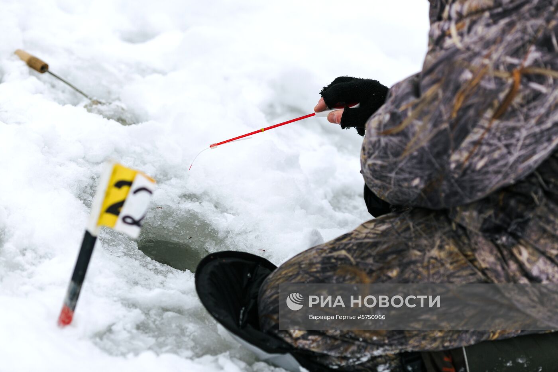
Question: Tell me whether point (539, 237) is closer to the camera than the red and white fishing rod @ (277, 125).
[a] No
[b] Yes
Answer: [b] Yes

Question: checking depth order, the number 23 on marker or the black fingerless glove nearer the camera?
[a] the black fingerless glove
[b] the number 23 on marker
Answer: [b] the number 23 on marker

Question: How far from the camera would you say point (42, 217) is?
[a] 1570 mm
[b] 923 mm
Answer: [b] 923 mm

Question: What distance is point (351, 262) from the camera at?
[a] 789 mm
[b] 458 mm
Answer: [a] 789 mm

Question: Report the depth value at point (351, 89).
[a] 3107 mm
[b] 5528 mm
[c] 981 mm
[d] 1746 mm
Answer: [c] 981 mm

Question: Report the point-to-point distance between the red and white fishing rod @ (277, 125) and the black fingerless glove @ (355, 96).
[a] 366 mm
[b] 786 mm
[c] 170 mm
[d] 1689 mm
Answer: [c] 170 mm

